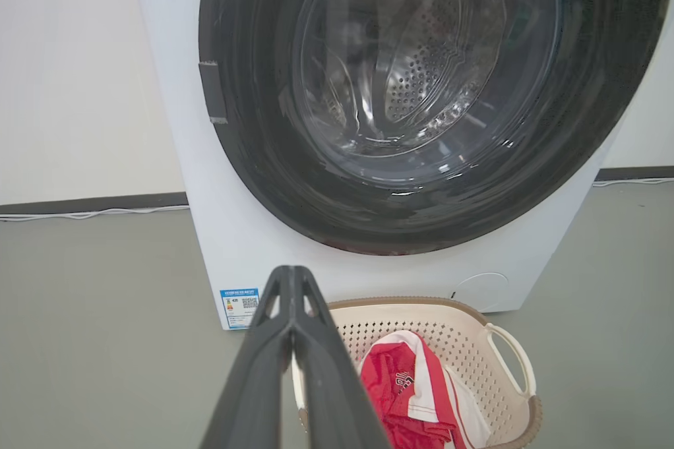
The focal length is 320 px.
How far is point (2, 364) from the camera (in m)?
0.629
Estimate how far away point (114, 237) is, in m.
0.961
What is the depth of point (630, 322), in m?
0.635
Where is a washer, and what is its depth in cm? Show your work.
Position in the image: (395, 124)
Edges: (181, 164), (600, 164)
Size in the image = 600 - 181 = 419 px
Physical size: about 59.4 cm
Depth = focal length * physical size / size in the image = 320 * 59.4 / 419 = 45.4 cm
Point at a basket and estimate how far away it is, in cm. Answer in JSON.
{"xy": [454, 328], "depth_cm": 52.4}
